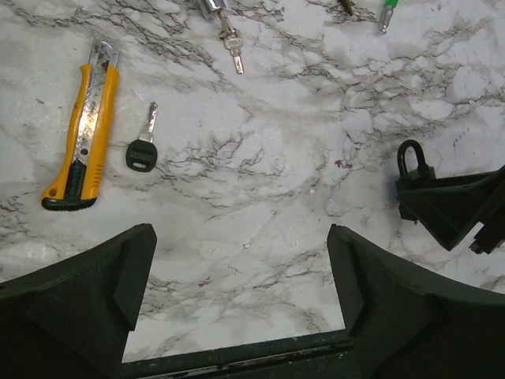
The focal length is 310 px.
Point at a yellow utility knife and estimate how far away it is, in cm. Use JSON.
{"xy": [83, 130], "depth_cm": 24.9}
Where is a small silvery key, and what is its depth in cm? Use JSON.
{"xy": [233, 55], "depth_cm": 30.0}
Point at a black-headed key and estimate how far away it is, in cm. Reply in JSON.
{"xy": [143, 148], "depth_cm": 27.7}
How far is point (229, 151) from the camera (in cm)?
31.1
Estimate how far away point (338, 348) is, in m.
0.393
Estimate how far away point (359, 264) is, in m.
0.107
